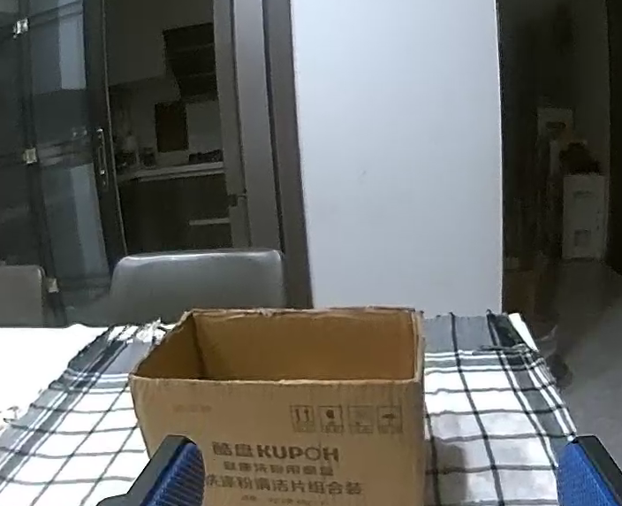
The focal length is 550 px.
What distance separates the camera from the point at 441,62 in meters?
1.463

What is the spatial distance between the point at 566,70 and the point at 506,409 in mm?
3586

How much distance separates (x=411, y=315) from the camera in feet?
1.648

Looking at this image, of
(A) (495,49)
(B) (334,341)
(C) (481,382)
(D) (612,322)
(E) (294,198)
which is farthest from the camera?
(D) (612,322)

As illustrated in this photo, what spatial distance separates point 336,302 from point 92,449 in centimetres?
118.5

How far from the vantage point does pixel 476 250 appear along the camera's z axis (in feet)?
5.220

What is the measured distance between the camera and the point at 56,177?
1877mm

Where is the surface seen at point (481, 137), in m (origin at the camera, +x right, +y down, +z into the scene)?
(0.487, -0.340, 1.500)

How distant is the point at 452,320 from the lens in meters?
0.841

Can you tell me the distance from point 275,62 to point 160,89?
271.1 centimetres

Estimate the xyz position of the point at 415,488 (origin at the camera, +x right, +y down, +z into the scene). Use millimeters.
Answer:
(78, 183, 390)

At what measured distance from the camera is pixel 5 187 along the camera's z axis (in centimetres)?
192.4

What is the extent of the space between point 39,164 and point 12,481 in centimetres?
163.5

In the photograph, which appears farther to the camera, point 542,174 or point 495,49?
point 542,174

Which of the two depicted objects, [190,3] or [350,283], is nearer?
[350,283]

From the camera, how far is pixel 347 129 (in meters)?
1.560

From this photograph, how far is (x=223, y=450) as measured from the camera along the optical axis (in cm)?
41.2

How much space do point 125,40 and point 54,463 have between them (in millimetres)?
3827

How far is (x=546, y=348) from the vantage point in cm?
190.2

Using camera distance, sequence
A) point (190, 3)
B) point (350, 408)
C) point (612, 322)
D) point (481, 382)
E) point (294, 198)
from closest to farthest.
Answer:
point (350, 408)
point (481, 382)
point (294, 198)
point (612, 322)
point (190, 3)

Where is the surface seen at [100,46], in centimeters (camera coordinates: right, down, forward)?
(-74.9, -72.0, 171.0)

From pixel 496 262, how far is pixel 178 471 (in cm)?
159.7

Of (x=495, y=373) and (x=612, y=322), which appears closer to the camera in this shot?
(x=495, y=373)
